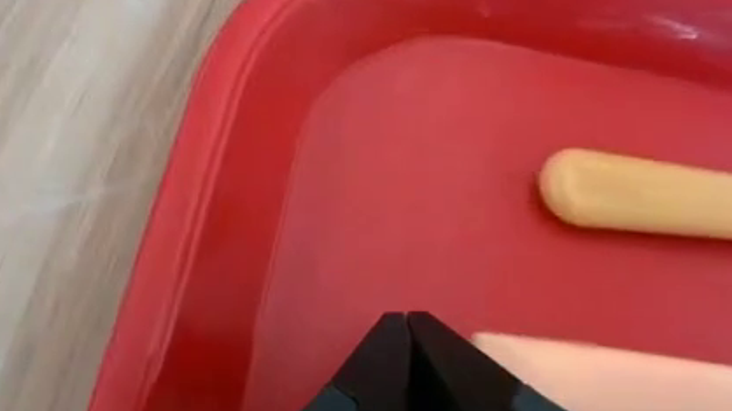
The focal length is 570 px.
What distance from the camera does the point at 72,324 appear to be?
0.11 m

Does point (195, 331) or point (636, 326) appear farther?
point (636, 326)

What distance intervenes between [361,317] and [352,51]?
0.07m

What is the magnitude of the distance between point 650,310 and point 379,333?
0.07 meters

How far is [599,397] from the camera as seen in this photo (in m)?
0.11

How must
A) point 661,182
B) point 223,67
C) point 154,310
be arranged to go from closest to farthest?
point 154,310 < point 223,67 < point 661,182

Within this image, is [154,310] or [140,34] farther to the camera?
[140,34]

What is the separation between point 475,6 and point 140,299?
106mm

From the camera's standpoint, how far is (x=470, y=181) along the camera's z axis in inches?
5.30

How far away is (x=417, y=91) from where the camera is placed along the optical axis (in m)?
0.14

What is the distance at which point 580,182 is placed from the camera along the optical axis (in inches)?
5.03

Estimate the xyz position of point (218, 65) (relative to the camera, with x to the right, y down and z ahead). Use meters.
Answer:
(-0.029, -0.027, 0.109)

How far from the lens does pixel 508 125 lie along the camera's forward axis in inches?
5.59

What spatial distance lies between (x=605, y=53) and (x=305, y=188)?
0.282 feet

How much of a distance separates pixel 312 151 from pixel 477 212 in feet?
0.13

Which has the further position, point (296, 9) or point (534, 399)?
point (296, 9)

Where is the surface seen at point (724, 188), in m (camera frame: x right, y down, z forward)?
(0.082, -0.004, 0.131)

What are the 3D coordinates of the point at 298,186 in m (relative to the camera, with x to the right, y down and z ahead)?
(-0.016, -0.004, 0.130)

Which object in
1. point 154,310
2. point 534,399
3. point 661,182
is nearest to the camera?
point 534,399

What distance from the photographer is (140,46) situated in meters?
0.14

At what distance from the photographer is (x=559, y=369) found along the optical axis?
0.11 meters

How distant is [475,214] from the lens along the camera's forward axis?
0.13 meters

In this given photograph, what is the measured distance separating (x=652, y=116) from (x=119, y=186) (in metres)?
0.13
